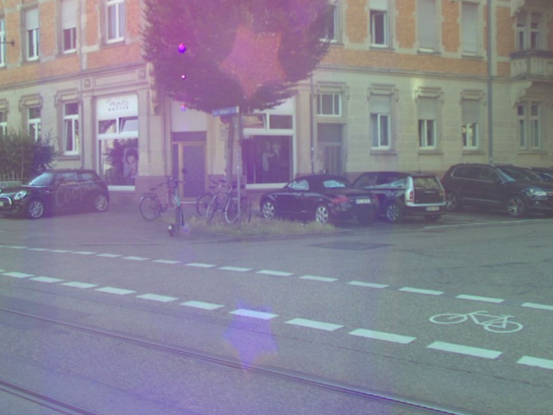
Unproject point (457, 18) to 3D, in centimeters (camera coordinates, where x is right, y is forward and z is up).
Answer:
(759, 2898, 784)

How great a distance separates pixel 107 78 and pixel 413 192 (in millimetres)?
11798

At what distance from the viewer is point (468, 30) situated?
29719mm

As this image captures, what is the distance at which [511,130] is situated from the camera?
30.9 metres

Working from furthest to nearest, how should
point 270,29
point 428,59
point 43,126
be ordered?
point 428,59 → point 43,126 → point 270,29

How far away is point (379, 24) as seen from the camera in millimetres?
28886

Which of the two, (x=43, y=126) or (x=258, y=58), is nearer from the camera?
(x=258, y=58)

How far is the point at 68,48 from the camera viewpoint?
25.2 metres

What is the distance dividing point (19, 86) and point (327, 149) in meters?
13.1

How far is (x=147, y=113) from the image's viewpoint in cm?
2250

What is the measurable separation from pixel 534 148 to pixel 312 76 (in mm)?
18420

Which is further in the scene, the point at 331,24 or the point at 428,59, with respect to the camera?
the point at 428,59

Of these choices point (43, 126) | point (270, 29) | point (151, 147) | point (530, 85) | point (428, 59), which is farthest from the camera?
point (530, 85)

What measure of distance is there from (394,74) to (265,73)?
38.4 ft

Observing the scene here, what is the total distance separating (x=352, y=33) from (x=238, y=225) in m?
12.0

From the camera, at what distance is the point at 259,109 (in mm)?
17174

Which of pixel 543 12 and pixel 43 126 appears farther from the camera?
pixel 543 12

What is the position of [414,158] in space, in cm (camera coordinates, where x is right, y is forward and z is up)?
(551, 2776, 199)

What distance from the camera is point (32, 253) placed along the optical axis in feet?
40.0

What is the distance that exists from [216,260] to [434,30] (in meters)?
20.6

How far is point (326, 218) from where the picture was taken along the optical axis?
17.8 meters

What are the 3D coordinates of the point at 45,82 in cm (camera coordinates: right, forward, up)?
(-936, 2555, 494)

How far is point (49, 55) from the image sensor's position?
2549 centimetres
